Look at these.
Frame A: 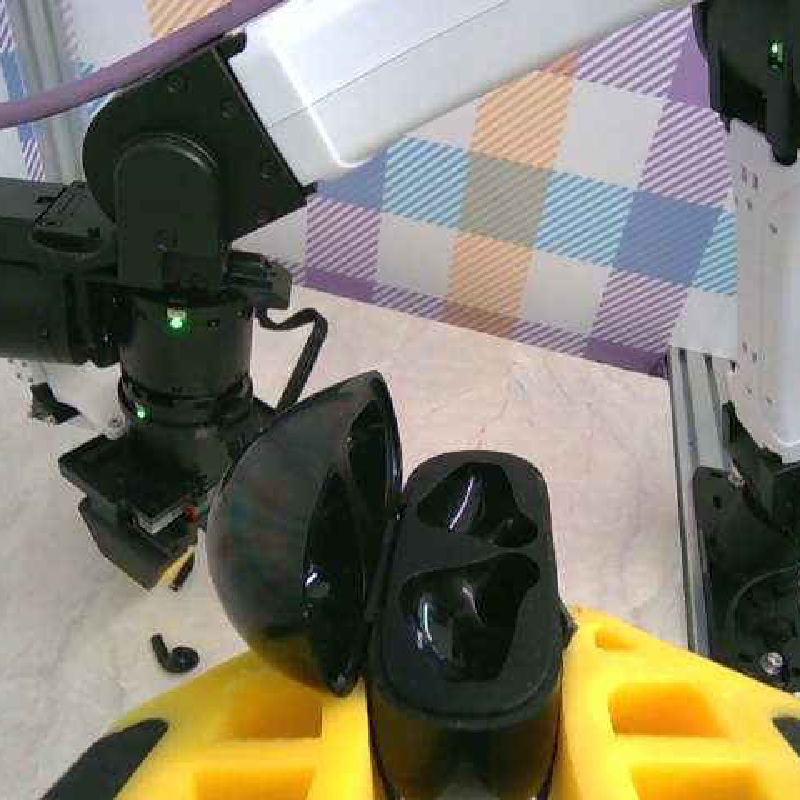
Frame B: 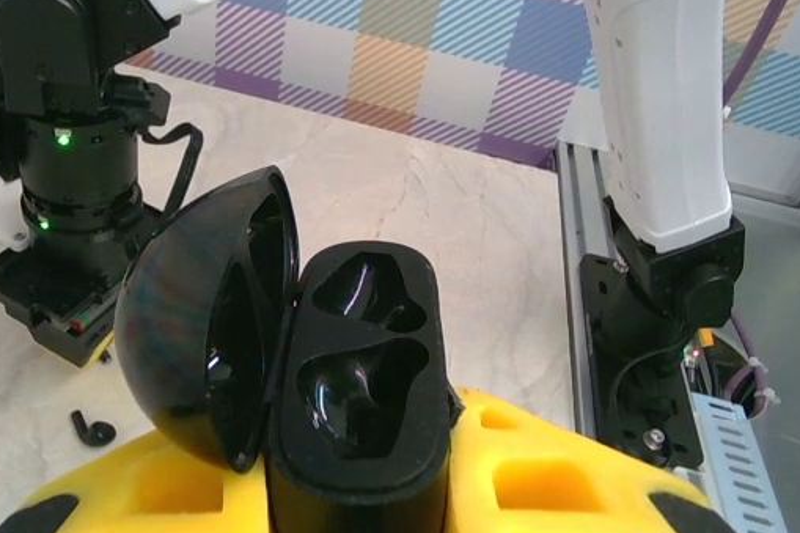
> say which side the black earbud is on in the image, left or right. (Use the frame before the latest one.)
left
